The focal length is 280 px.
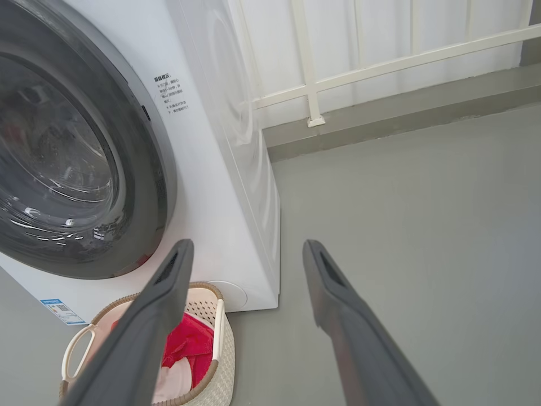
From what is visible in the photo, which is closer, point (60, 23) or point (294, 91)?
point (60, 23)

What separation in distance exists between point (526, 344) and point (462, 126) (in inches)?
31.75

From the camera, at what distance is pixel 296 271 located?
665 millimetres

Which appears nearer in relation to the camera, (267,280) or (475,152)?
(267,280)

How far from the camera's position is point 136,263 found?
454mm

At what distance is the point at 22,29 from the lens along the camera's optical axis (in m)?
0.254

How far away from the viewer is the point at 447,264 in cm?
58.6

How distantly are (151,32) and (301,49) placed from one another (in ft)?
2.921

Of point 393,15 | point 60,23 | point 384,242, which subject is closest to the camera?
point 60,23

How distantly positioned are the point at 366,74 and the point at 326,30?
9.14 inches

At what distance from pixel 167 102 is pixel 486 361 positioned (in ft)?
1.925

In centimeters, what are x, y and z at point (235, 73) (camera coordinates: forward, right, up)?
(55.0, -7.1, 26.0)

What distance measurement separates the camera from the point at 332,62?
3.764ft

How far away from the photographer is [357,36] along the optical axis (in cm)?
109.1

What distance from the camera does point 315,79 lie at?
1.097 m

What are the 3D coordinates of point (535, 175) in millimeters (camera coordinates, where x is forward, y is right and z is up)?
(725, 644, 67)

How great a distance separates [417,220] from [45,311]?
1.067 m

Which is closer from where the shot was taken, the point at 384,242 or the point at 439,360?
the point at 439,360

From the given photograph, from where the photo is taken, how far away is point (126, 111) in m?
0.306

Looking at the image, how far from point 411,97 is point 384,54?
0.678 feet

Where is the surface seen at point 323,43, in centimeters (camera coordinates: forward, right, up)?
(110.5, 20.7, 62.7)

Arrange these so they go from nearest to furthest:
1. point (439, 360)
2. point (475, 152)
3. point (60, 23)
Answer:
point (60, 23)
point (439, 360)
point (475, 152)

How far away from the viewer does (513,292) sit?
50.7cm
